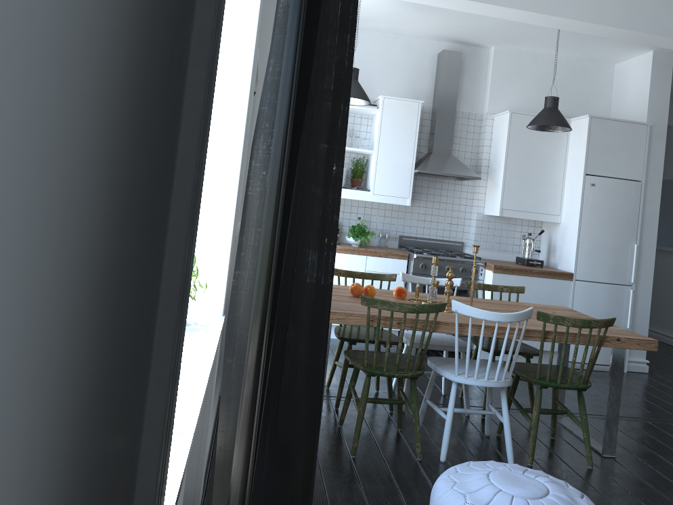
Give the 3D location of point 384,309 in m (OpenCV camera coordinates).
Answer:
(0.25, 0.28, 3.10)

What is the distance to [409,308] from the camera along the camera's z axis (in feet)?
10.2

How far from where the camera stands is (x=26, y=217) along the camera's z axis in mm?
287

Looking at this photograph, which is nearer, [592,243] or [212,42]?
[212,42]

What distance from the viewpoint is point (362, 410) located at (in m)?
3.21

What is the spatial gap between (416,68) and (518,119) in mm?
1185

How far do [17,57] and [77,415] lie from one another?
0.28 m

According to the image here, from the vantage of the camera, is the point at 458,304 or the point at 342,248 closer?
the point at 458,304

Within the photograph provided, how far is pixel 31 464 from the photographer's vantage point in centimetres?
35

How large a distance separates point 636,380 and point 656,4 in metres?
3.29

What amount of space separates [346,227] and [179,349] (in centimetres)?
531

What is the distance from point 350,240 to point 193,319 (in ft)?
11.6

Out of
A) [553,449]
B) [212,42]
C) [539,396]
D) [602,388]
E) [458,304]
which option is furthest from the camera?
[602,388]

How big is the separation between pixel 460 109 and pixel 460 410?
12.0ft

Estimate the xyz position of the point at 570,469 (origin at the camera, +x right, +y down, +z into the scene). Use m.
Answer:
(1.26, 1.16, 3.36)

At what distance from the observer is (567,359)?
164 inches

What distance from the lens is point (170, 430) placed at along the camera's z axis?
0.86 m

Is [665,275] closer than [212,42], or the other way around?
[212,42]

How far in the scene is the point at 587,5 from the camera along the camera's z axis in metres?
3.93

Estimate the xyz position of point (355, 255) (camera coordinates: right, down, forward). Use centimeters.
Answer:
(18, 2, 566)

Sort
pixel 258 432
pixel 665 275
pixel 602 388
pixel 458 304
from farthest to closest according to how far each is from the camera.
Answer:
1. pixel 665 275
2. pixel 602 388
3. pixel 458 304
4. pixel 258 432

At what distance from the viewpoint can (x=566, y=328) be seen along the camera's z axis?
3264 mm

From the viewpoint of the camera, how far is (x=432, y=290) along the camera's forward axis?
374cm
